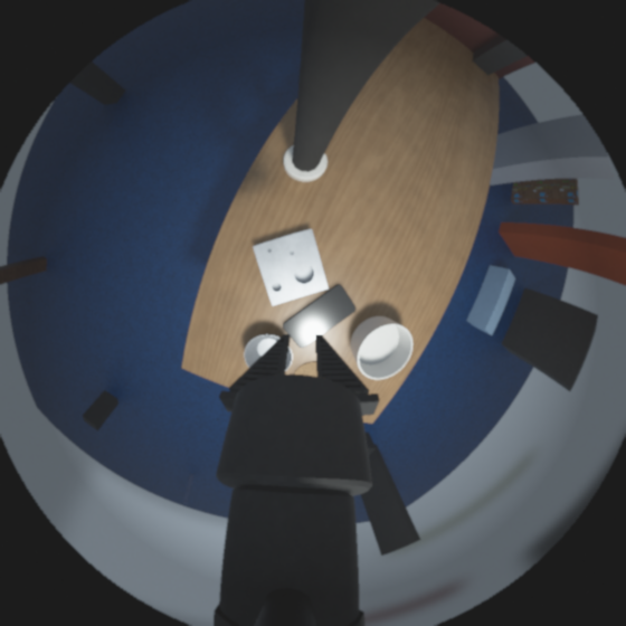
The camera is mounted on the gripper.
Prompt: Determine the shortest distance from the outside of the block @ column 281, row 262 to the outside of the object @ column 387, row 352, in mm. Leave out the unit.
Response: 124

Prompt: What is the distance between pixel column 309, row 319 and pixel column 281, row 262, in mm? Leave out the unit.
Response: 140

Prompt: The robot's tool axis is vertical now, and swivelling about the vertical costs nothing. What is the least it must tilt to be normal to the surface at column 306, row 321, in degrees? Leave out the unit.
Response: 0

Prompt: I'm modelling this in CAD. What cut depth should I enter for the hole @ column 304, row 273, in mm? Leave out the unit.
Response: 20

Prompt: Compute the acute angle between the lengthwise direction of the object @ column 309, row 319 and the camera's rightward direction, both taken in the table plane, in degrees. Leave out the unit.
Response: 35

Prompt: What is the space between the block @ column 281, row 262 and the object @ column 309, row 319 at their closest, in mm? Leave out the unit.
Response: 9

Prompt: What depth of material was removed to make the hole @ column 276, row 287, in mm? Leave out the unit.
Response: 16

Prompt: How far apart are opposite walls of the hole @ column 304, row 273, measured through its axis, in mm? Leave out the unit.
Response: 41

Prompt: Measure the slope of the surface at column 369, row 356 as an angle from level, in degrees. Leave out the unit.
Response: 0

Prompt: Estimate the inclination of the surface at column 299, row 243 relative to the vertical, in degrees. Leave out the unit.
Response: 90

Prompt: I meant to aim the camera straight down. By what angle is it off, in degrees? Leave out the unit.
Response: 19

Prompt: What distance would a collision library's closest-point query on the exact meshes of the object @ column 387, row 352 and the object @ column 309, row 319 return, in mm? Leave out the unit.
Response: 37

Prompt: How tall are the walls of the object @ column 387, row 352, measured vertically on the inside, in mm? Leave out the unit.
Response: 59

